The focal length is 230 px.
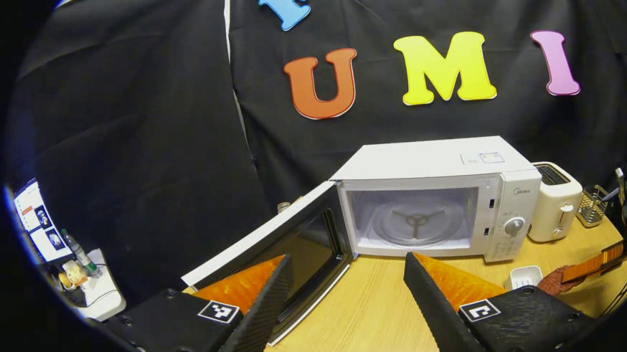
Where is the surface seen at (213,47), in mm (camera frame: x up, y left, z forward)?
(620, 478, 800)

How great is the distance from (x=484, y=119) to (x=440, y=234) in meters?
0.50

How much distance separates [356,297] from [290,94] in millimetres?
824

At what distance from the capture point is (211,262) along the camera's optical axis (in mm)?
256

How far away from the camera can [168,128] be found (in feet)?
2.50

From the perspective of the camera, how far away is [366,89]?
75.3cm

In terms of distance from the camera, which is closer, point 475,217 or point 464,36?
point 475,217

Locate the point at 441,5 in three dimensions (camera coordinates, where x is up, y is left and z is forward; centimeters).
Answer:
(69.4, -42.6, 49.9)

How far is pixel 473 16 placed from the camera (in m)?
0.46

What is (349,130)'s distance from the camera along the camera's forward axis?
2.740 feet

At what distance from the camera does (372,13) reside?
24.53 inches

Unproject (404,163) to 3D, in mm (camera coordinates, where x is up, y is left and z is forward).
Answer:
(28, -185, 438)

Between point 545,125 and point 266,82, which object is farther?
point 266,82

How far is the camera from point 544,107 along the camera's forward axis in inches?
17.75

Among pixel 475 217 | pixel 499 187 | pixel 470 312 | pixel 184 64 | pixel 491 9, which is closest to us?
pixel 470 312

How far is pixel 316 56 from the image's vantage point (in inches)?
30.57

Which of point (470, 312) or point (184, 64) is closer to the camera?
point (470, 312)

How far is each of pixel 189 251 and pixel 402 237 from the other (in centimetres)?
87.5

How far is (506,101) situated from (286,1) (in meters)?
0.99

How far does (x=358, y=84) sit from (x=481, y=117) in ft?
1.53

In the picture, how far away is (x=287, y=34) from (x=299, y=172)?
0.68m

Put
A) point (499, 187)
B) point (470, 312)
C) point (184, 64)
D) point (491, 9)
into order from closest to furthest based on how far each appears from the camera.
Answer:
point (470, 312) → point (499, 187) → point (491, 9) → point (184, 64)

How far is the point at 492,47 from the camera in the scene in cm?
48.4
